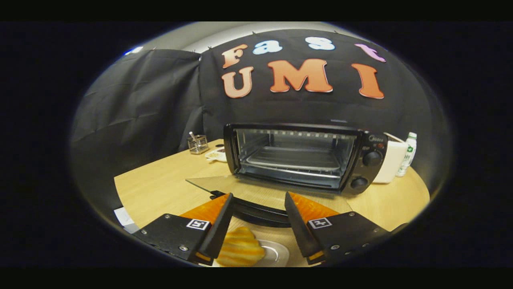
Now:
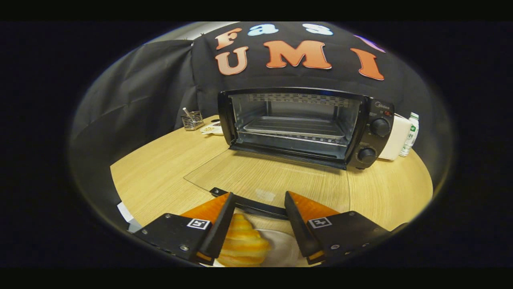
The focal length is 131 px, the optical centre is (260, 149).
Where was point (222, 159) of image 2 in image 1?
[226, 185]
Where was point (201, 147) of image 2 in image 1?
[206, 171]
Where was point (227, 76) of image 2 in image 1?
[233, 99]
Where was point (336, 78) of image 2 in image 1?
[337, 101]
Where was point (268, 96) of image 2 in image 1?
[270, 131]
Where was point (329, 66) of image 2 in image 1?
[330, 88]
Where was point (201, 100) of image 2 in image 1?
[206, 122]
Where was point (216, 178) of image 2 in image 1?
hidden
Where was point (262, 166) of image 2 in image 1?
[263, 194]
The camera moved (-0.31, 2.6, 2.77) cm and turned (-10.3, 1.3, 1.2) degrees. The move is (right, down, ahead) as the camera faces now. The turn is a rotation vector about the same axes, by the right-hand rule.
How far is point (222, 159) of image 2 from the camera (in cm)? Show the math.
In image 1: (226, 185)
Lens distortion: too large to triangulate
Depth by eye: about 33.9 cm
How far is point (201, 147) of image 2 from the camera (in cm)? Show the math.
In image 1: (206, 171)
Lens distortion: small
Corrected for the turn = (206, 171) rotated by (10.3, -1.3, -1.2) degrees = (204, 148)
Disparity in x = 204 - 201 = 3 px, too small to triangulate
Depth by eye: about 42.2 cm
